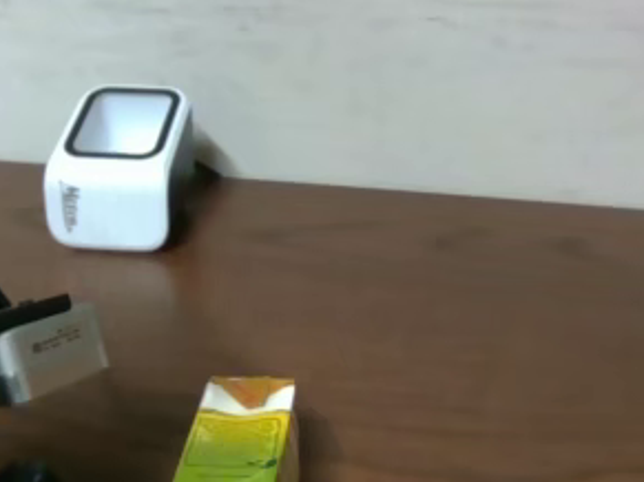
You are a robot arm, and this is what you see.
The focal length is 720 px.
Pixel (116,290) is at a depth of 0.463 m.
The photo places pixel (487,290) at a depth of 0.467 m.
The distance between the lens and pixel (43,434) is 0.345 m.
